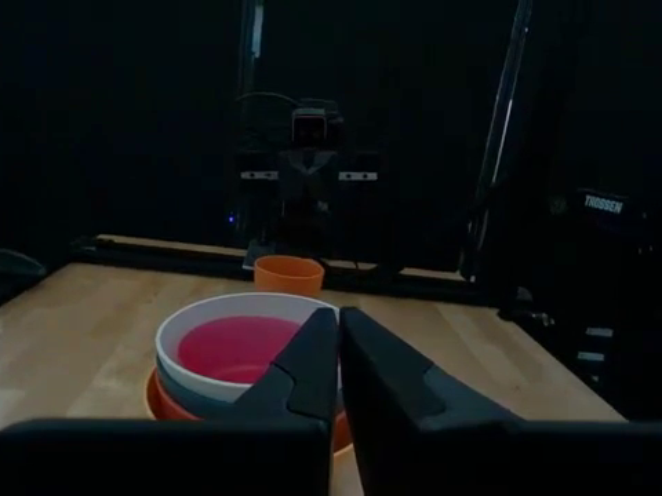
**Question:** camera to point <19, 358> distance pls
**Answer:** around 0.43 meters

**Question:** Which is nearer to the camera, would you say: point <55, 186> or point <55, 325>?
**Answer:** point <55, 325>

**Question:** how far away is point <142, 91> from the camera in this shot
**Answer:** around 1.30 meters

